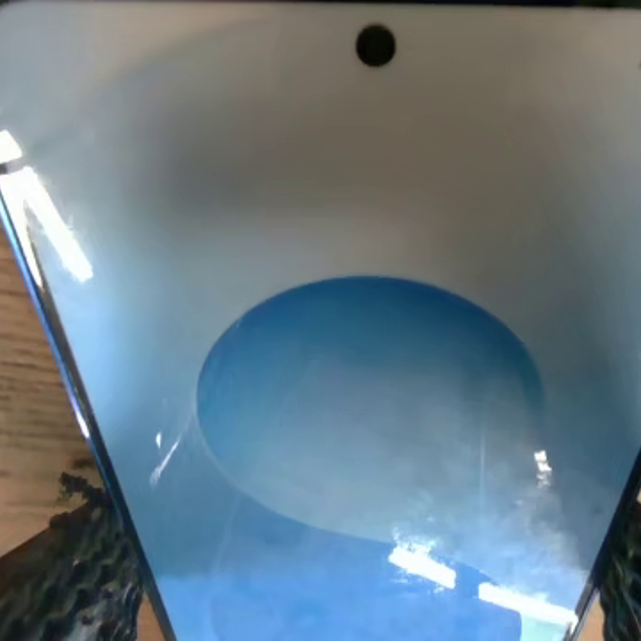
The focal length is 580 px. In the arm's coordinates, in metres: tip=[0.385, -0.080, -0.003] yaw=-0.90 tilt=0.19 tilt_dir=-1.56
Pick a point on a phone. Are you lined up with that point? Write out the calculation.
Phone: pixel (376, 214)
Spot straight below the gripper: (374, 526)
Offset right in the image ≈ -0.001 m
Offset up in the image ≈ 0.054 m
Image right, in the arm's axes = (cos(yaw), sin(yaw)) = (cos(-0.90), sin(-0.90)) = (0.622, -0.783)
Image up, in the arm's axes = (-sin(yaw), cos(yaw)) = (0.783, 0.622)
Move = offset right × image right + offset up × image up = -0.001 × (0.622, -0.783) + 0.054 × (0.783, 0.622) = (0.042, 0.034) m
Target = tip + move = (0.385, -0.080) + (0.042, 0.034) = (0.427, -0.046) m
Distance to move = √(0.042² + 0.034²) = 0.054 m
Lined up (within 0.02 m)? 0.054 ≥ 0.02, so no
